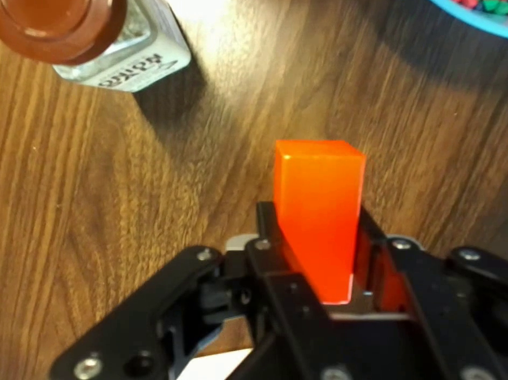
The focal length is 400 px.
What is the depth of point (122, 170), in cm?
23.7
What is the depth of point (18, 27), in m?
0.120
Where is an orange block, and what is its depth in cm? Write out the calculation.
Position in the image: (320, 166)
Endpoints: (277, 219), (357, 223)
Span in pixels = √((357 - 277)² + (223 - 219)²) = 80 px
Real span ≈ 2.9 cm
Distance from the camera = focal length · real span / span in pixels = 400 · 2.9 / 80 = 14.5 cm
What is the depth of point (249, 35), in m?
0.217
